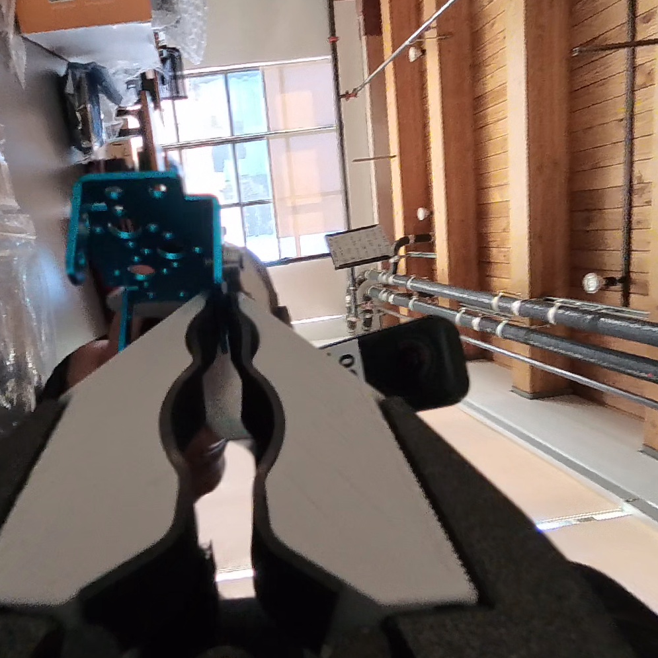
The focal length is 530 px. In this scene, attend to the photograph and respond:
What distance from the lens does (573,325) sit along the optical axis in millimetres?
3293

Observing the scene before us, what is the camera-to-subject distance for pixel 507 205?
4.74 m

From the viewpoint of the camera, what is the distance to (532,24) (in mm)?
3811

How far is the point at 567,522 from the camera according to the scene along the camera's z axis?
2.88 m

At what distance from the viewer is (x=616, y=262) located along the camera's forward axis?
12.328ft

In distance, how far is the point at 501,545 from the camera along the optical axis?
7.4cm
